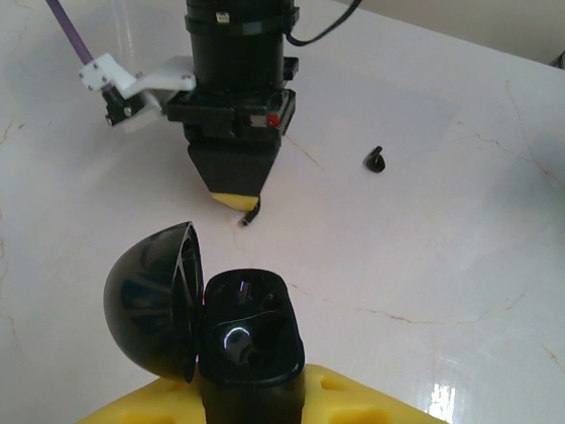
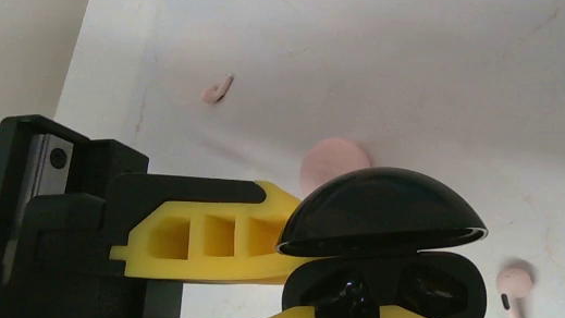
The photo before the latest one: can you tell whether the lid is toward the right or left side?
Left.
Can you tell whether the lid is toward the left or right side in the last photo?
Right.
